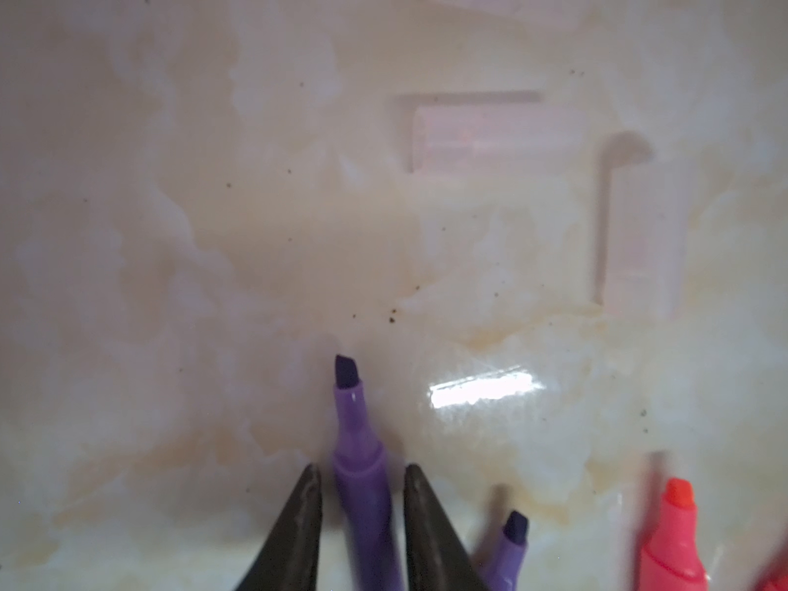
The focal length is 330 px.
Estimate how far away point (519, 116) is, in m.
0.085
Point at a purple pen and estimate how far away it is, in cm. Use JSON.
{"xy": [364, 495], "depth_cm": 9.1}
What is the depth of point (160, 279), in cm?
8.7
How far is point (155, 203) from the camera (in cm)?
8.3
